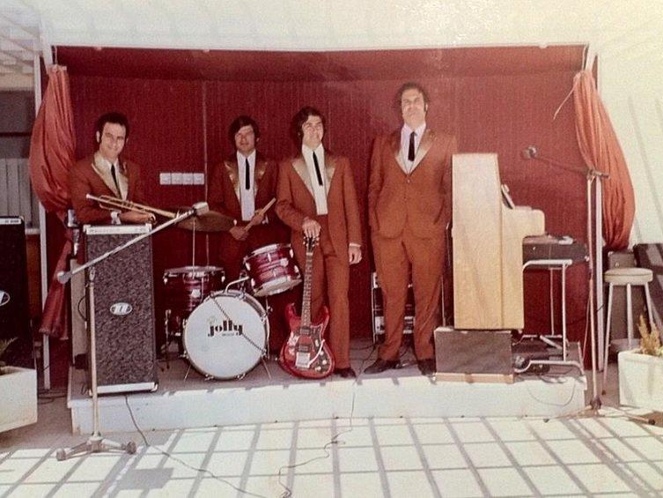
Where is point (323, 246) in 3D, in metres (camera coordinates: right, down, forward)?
(-0.05, -0.02, 4.43)

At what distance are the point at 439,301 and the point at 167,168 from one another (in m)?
2.50

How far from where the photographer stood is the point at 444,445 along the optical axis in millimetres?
3640

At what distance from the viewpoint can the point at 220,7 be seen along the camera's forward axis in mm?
4380

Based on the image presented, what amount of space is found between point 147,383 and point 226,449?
0.71 metres

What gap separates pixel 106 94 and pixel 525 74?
334 cm

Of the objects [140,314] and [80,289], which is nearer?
[140,314]

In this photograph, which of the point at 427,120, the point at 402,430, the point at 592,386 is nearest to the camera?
the point at 402,430

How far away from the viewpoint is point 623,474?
317cm

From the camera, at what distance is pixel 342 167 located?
14.6 ft

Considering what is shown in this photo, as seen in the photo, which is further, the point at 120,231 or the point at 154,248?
the point at 154,248

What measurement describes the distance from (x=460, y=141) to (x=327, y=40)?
157cm

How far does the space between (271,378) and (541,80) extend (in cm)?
311

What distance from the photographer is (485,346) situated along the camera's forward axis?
412cm

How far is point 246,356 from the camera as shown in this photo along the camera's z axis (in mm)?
4266

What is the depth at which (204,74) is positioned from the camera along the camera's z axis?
5.40m

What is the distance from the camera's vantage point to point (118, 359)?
4003 millimetres

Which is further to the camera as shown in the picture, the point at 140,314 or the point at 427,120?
the point at 427,120

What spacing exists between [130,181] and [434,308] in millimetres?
2288

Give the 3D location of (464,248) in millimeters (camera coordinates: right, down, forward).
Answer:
(804, -5, 4096)

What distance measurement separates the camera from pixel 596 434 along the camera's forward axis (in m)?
3.73

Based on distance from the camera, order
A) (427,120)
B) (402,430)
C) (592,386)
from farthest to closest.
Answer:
(427,120)
(592,386)
(402,430)

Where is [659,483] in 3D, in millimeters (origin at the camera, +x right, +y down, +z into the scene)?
(1485, 1062, 3066)
